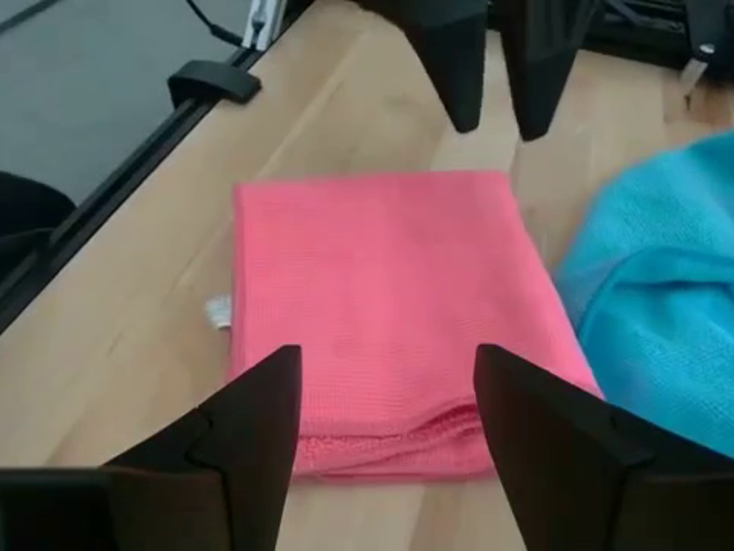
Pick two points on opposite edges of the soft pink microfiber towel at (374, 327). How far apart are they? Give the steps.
Real span ≈ 13.5 cm
Endpoints: (232, 334), (565, 319)
Apparent span = √((565 - 232)² + (334 - 319)²) = 333 px
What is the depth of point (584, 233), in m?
0.255
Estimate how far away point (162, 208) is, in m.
0.270
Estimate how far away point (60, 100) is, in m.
1.754
